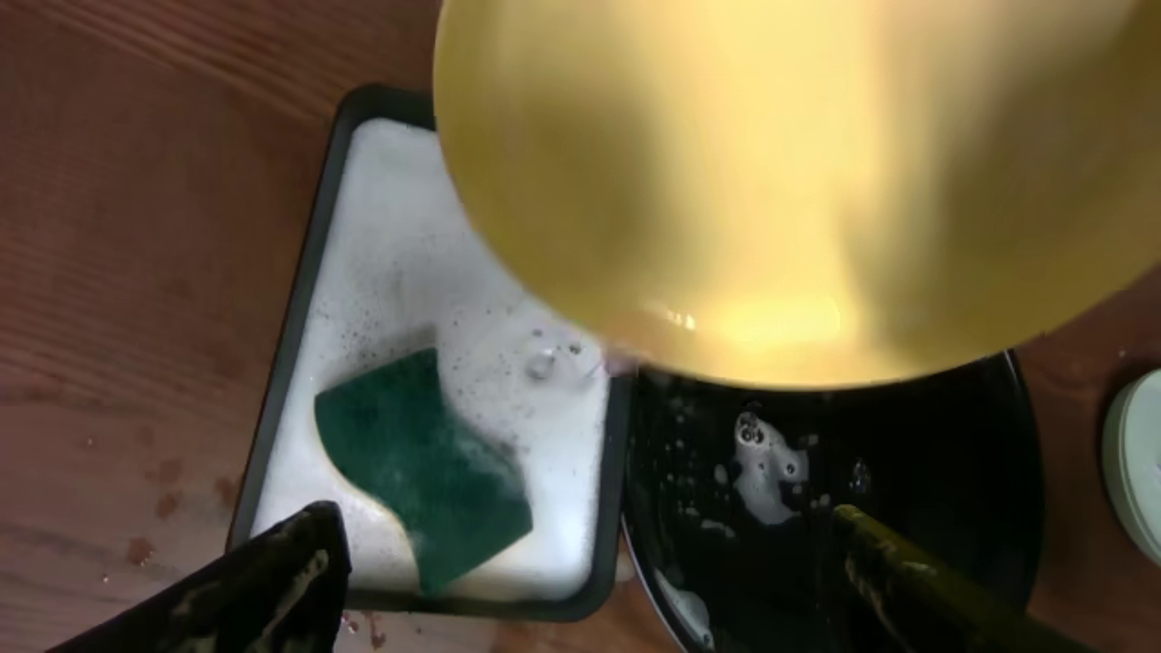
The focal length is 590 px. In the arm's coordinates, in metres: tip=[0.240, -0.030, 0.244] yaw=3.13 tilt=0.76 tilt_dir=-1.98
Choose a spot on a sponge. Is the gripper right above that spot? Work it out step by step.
Sponge: at (427, 474)
Spot straight below the gripper: (431, 485)
Offset right in the picture ≈ -0.002 m
Offset up in the picture ≈ 0.005 m
Picture right, in the arm's axes = (cos(yaw), sin(yaw)) = (cos(3.13), sin(3.13)) = (-1.000, 0.012)
Picture up, in the arm's axes = (-sin(yaw), cos(yaw)) = (-0.012, -1.000)
Move = offset right × picture right + offset up × picture up = -0.002 × (-1.000, 0.012) + 0.005 × (-0.012, -1.000) = (0.002, -0.005) m
Target = tip + move = (0.240, -0.030) + (0.002, -0.005) = (0.242, -0.035) m
Length of the move = √(0.002² + (-0.005)²) = 0.005 m
Lined up (within 0.02 m)? 0.005 < 0.02, so yes
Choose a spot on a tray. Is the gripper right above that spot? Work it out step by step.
Tray: at (292, 345)
Spot straight below the gripper: (431, 485)
Offset right in the picture ≈ -0.074 m
Offset up in the picture ≈ 0.070 m
Picture right, in the arm's axes = (cos(yaw), sin(yaw)) = (cos(3.13), sin(3.13)) = (-1.000, 0.012)
Picture up, in the arm's axes = (-sin(yaw), cos(yaw)) = (-0.012, -1.000)
Move = offset right × picture right + offset up × picture up = -0.074 × (-1.000, 0.012) + 0.070 × (-0.012, -1.000) = (0.073, -0.071) m
Target = tip + move = (0.240, -0.030) + (0.073, -0.071) = (0.313, -0.101) m
Length of the move = √(0.073² + (-0.071)²) = 0.102 m
Lined up (within 0.02 m)? 0.102 ≥ 0.02, so no
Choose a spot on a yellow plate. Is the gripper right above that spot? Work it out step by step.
Yellow plate: at (799, 165)
Spot straight below the gripper: (431, 485)
Offset right in the picture ≈ 0.078 m
Offset up in the picture ≈ 0.095 m
Picture right, in the arm's axes = (cos(yaw), sin(yaw)) = (cos(3.13), sin(3.13)) = (-1.000, 0.012)
Picture up, in the arm's axes = (-sin(yaw), cos(yaw)) = (-0.012, -1.000)
Move = offset right × picture right + offset up × picture up = 0.078 × (-1.000, 0.012) + 0.095 × (-0.012, -1.000) = (-0.079, -0.094) m
Target = tip + move = (0.240, -0.030) + (-0.079, -0.094) = (0.161, -0.124) m
Length of the move = √((-0.079)² + (-0.094)²) = 0.123 m
Lined up (within 0.02 m)? 0.123 ≥ 0.02, so no
